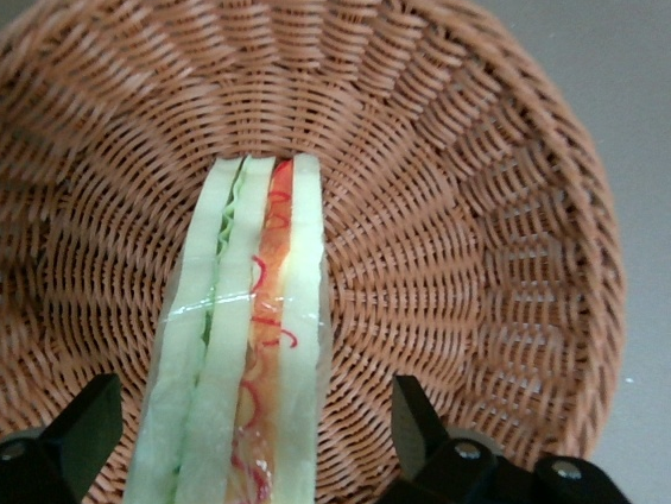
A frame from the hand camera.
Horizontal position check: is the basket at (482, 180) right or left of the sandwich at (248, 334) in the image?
right
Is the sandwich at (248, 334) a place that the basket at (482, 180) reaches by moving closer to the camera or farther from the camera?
closer
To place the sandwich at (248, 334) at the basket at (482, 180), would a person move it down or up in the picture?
up
